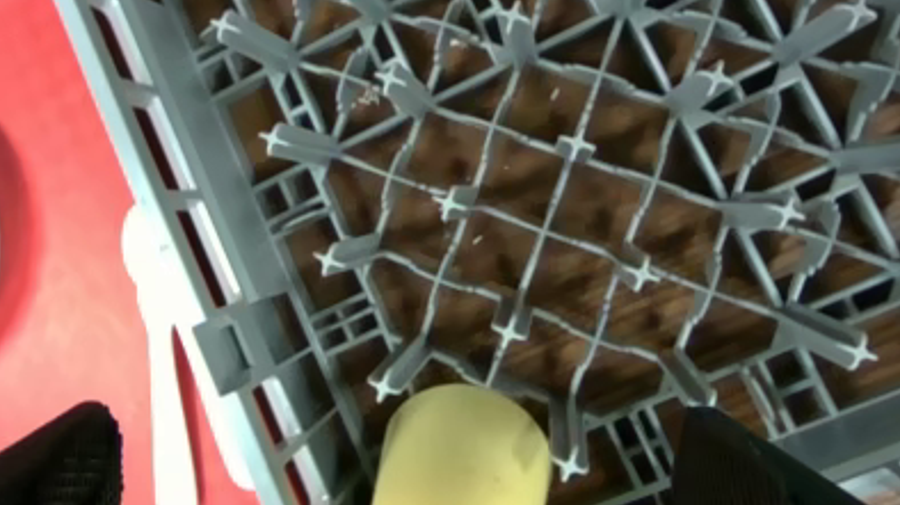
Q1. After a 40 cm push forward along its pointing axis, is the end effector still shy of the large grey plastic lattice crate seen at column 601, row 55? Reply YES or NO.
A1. NO

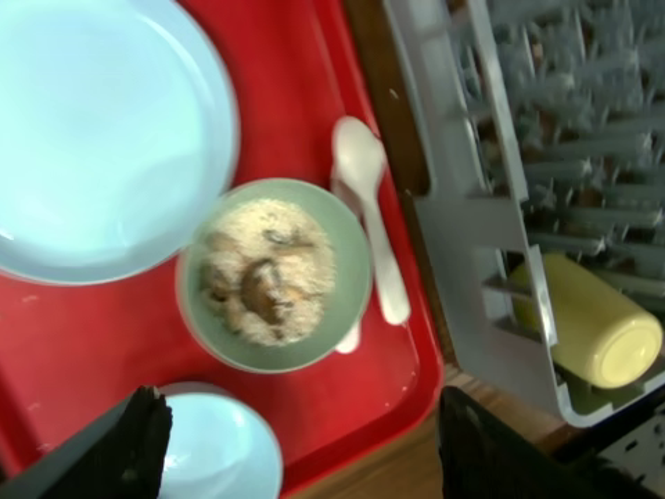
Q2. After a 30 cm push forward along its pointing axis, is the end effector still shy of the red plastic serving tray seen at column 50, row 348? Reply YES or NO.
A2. NO

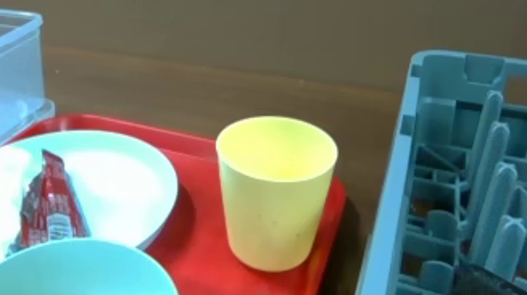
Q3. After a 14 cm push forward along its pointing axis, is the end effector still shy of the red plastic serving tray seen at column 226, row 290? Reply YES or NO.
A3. YES

